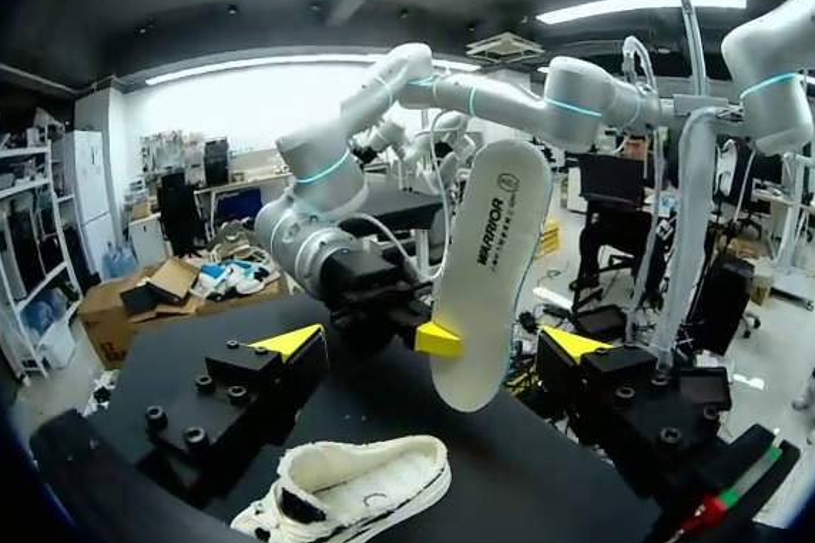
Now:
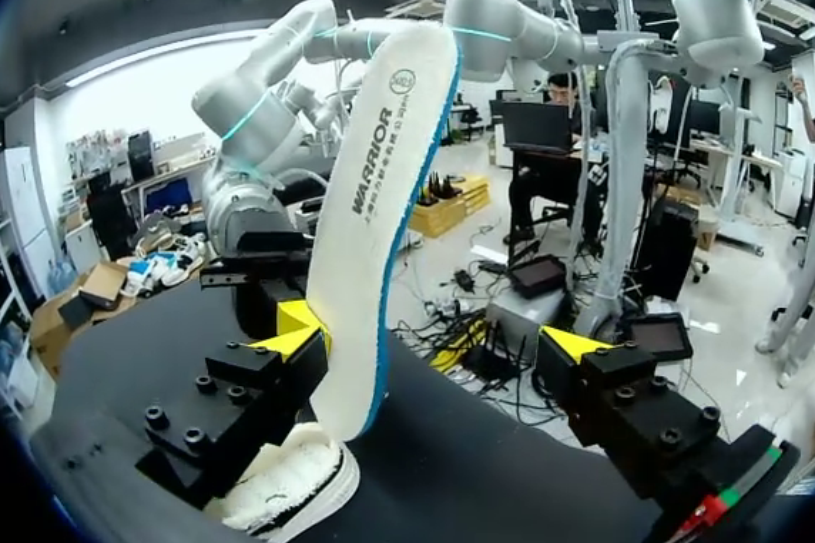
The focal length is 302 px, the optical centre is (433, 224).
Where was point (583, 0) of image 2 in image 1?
[655, 42]
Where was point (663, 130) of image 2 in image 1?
[726, 191]
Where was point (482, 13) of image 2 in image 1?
[579, 89]
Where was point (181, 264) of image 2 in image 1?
[258, 275]
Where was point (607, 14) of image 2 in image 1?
[678, 58]
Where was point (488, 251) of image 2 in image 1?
[553, 295]
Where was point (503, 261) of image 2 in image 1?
[567, 306]
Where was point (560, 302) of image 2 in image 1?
hidden
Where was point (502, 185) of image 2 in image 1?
[572, 231]
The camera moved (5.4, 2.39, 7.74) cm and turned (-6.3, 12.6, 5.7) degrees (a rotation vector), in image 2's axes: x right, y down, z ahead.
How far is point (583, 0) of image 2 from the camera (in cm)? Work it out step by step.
In image 1: (655, 42)
Lens distortion: too large to triangulate
Depth ≈ 341.4 cm
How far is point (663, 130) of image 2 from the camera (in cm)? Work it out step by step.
In image 1: (726, 191)
Lens distortion: too large to triangulate
Depth ≈ 63.2 cm
